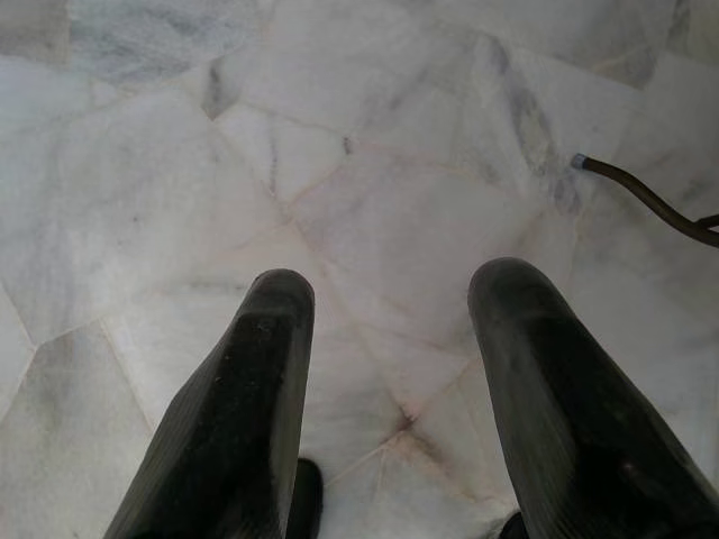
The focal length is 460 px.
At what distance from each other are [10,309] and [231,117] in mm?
419

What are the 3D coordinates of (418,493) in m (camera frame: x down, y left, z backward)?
(0.313, -0.075, -0.633)

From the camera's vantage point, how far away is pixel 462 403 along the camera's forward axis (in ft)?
2.205

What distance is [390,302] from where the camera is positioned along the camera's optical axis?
69.3 cm

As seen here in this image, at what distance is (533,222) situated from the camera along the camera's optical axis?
0.770 metres

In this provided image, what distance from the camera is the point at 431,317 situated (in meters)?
0.697

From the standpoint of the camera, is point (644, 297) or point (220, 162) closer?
point (220, 162)

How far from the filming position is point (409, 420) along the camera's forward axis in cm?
65.4

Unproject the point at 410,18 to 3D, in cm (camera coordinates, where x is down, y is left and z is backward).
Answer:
(-46.4, -8.6, -84.6)

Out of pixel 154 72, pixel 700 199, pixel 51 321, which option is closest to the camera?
pixel 51 321

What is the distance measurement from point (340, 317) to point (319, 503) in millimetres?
252

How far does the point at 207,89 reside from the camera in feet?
2.415

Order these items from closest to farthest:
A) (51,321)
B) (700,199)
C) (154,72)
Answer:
(51,321) < (154,72) < (700,199)

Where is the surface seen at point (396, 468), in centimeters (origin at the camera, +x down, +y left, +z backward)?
(28.0, -4.4, -63.7)

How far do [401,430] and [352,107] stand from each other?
20.53 inches

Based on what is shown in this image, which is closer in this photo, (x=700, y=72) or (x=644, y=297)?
(x=644, y=297)

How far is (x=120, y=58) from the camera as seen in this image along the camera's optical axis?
0.729 m

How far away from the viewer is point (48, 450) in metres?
0.593

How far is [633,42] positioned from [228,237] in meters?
0.859

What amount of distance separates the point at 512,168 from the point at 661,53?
428 mm

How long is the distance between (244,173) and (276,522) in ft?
2.268

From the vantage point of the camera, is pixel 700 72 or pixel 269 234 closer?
pixel 269 234

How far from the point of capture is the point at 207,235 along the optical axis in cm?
67.8
